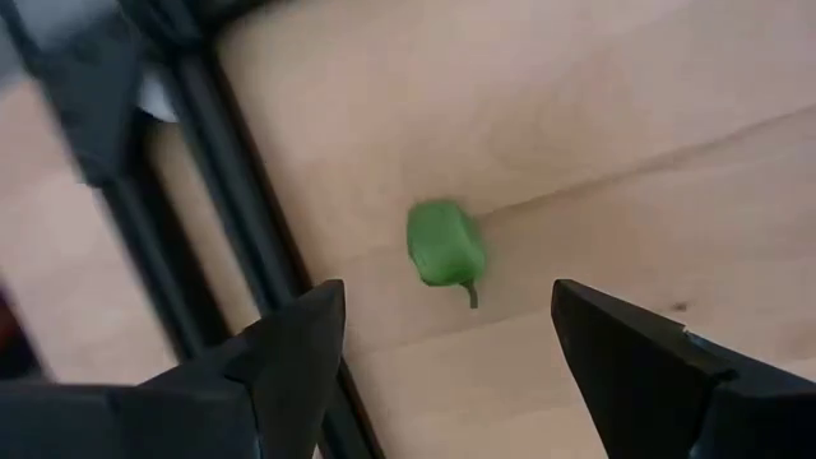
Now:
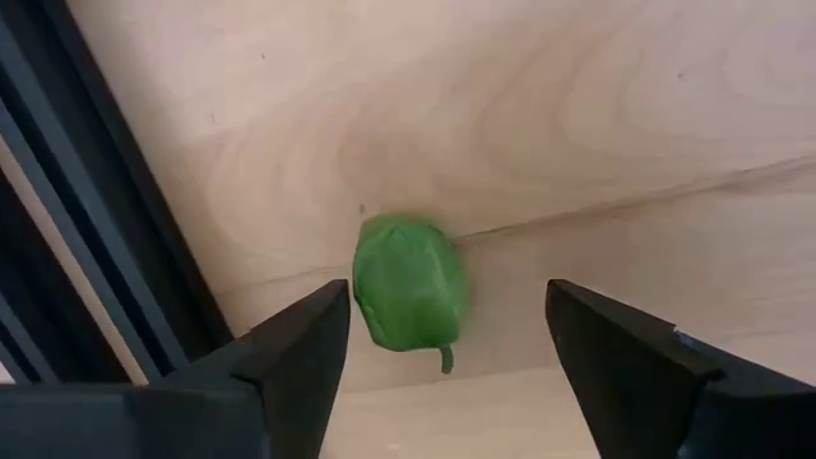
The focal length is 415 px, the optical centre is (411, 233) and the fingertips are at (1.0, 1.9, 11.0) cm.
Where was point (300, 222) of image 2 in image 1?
[371, 213]
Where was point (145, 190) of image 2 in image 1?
[272, 200]
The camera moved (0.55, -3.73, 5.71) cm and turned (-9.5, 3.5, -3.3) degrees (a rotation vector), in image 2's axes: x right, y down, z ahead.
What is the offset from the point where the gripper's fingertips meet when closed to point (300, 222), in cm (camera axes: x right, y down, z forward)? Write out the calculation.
Match in image 1: (371, 213)
Lens distortion: small
Corrected for the turn = (371, 213) rotated by (9.5, -3.5, 3.3) degrees = (347, 139)
Disparity in y = 139 - 222 = -83 px
Pixels from centre = 139 - 233 = -94 px
Depth = (focal length * move down - pixels from centre * move ahead) / disparity = (415 * (-3.73) - (-94) * 5.71) / (-83) = (-1547.95 - (-536.74)) / (-83) = -1011.21 / (-83) = 12.2 cm
Right of the camera = (x - centre x) * depth / focal length = (300 - 411) * 12.2 / 415 = -3.3 cm
Down from the camera = (y - centre y) * depth / focal length = (222 - 233) * 12.2 / 415 = -0.3 cm
Offset = (right, down, depth) - fingertips = (-3.3, -0.3, 12.2) - (1.0, 1.9, 11.0) = (-4.3, -2.2, 1.2) cm
Between the fingers? no
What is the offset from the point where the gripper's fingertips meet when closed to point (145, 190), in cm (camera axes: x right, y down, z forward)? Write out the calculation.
Match in image 1: (272, 200)
Lens distortion: small
Corrected for the turn = (272, 200) rotated by (9.5, -3.5, 3.3) degrees = (243, 118)
Disparity in x = 243 - 145 = 98 px
Pixels from centre = 243 - 411 = -168 px
Depth = (focal length * move right - pixels from centre * move ahead) / disparity = (415 * 0.55 - (-168) * 5.71) / 98 = (228.25 - (-959.28)) / 98 = 1187.53 / 98 = 12.1 cm
Right of the camera = (x - centre x) * depth / focal length = (145 - 411) * 12.1 / 415 = -7.8 cm
Down from the camera = (y - centre y) * depth / focal length = (190 - 233) * 12.1 / 415 = -1.3 cm
Offset = (right, down, depth) - fingertips = (-7.8, -1.3, 12.1) - (1.0, 1.9, 11.0) = (-8.8, -3.2, 1.1) cm
Between the fingers? no
